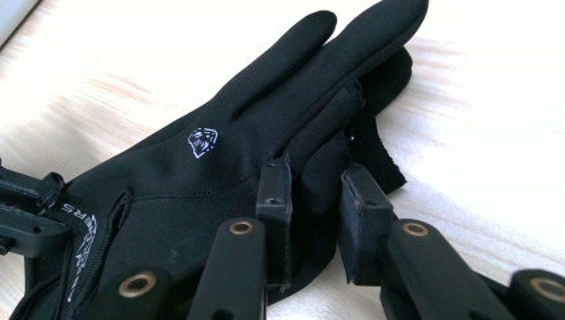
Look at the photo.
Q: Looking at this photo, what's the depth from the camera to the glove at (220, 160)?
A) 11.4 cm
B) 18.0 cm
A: A) 11.4 cm
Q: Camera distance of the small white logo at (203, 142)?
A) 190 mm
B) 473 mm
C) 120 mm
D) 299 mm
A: C) 120 mm
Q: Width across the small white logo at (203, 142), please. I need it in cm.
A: 1.3 cm
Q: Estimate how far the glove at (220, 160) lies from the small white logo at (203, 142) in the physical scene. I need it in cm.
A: 1.3 cm
